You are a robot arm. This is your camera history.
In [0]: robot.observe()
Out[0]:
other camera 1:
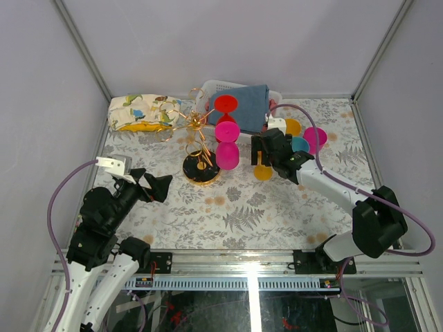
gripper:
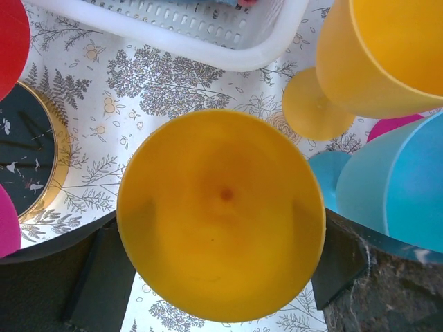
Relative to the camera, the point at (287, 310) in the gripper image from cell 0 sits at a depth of 11 in.
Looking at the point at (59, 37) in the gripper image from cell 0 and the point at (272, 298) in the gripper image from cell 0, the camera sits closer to the point at (272, 298) in the gripper image from cell 0.
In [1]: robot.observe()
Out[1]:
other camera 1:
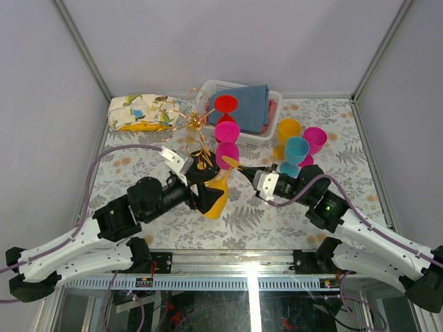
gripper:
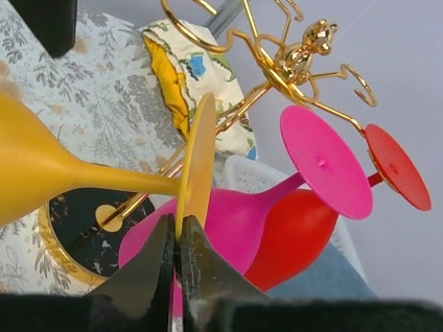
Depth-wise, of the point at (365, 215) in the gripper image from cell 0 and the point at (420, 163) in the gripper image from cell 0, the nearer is the point at (365, 215) in the gripper image from cell 0.
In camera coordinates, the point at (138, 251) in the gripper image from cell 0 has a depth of 4 in.
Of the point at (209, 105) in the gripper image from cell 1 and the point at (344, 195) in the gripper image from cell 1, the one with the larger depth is the point at (344, 195) in the gripper image from cell 1.
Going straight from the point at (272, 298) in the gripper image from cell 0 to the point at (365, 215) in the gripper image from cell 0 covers 2 in.
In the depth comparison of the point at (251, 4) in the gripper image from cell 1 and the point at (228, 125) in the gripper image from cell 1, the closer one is the point at (228, 125) in the gripper image from cell 1.
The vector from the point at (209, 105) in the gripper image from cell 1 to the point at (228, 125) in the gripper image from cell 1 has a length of 6 in.
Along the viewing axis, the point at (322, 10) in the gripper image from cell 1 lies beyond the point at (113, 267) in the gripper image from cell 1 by 13 in.
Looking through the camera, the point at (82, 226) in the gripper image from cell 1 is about 17 in away.
